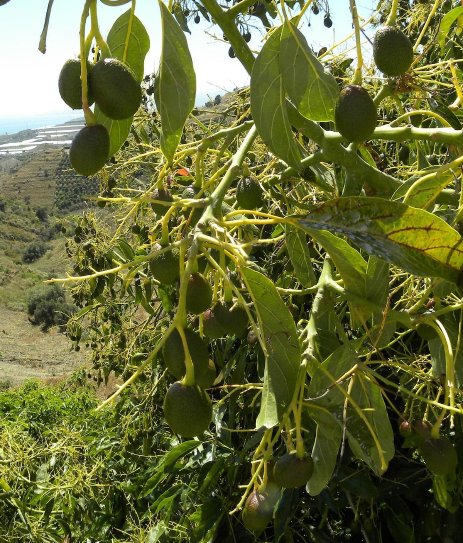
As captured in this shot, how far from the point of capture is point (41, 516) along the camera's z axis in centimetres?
224

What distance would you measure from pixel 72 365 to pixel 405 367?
11478mm

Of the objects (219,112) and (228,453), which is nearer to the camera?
(228,453)

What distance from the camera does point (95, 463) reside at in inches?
106

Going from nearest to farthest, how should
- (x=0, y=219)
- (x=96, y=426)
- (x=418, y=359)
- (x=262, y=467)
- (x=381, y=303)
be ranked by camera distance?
(x=381, y=303)
(x=262, y=467)
(x=418, y=359)
(x=96, y=426)
(x=0, y=219)

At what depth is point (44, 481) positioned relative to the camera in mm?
2350

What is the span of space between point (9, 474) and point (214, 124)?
1690 millimetres

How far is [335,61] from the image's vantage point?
6.22 ft

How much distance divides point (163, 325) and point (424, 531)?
1.21m

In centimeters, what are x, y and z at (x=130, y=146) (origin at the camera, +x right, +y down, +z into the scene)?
(-52, -64, 265)

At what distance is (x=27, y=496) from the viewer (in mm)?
2277

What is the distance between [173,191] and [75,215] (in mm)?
679

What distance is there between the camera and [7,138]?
41312mm

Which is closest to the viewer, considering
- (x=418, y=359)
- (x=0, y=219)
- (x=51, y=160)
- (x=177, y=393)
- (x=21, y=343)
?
(x=177, y=393)

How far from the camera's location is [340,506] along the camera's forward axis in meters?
1.70

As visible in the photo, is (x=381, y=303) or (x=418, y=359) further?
(x=418, y=359)

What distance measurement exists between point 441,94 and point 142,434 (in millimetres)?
1884

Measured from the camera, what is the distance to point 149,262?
2.67 feet

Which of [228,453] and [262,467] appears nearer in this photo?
[262,467]

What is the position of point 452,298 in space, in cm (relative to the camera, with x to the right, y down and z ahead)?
(53, 6, 125)

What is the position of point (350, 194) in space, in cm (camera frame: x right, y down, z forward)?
(21, -14, 92)

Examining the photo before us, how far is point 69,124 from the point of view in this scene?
37031mm

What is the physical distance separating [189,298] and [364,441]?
48 cm
